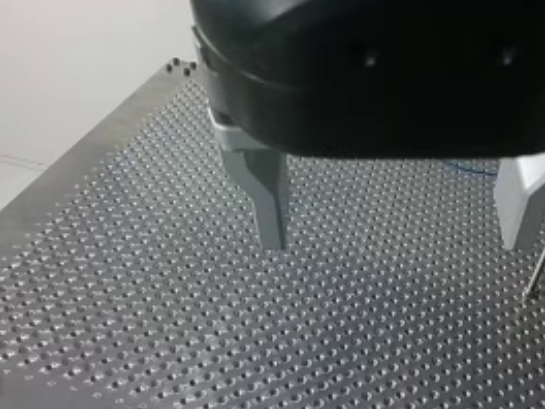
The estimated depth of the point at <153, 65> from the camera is 1.657 m.
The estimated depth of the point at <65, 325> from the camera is 0.602 m.
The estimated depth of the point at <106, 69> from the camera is 1.705 m.
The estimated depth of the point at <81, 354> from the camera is 0.575 m.
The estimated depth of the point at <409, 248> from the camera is 0.730 m.
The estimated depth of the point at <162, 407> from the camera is 0.534 m.
